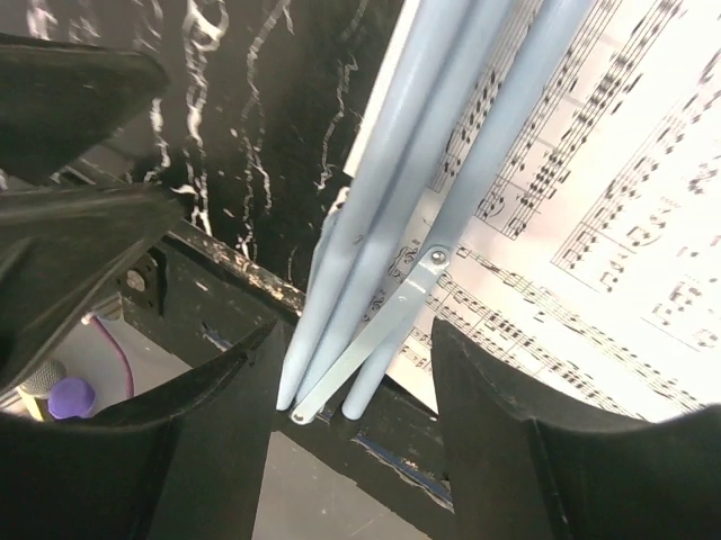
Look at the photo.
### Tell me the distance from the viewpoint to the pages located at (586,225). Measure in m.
0.18 m

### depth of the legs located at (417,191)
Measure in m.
0.17 m

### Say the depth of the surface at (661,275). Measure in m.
0.17 m

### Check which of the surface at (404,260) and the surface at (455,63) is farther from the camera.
the surface at (404,260)

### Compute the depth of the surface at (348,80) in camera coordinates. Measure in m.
0.20 m

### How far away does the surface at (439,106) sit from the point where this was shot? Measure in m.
0.15 m

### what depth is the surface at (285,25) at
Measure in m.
0.21 m

